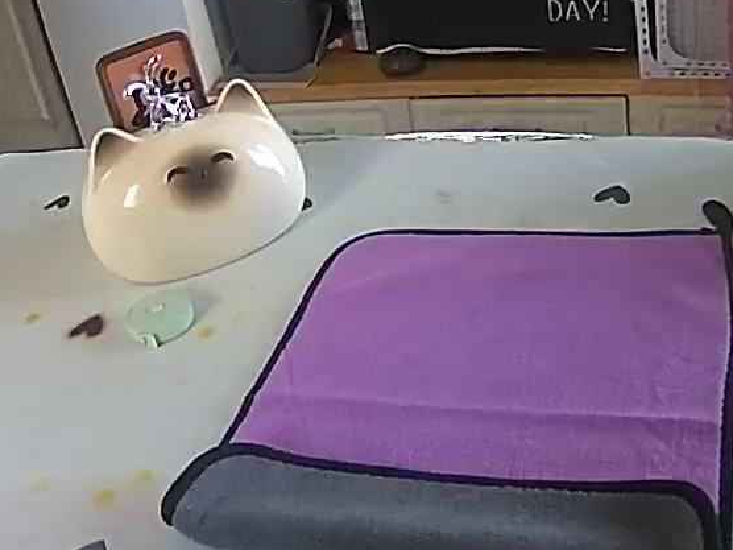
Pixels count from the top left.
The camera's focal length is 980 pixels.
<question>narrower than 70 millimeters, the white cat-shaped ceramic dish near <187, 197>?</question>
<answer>No.</answer>
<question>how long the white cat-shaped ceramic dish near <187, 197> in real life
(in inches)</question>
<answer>6.8 inches end to end.</answer>
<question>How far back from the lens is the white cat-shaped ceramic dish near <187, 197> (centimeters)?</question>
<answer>69.1 centimeters, roughly.</answer>
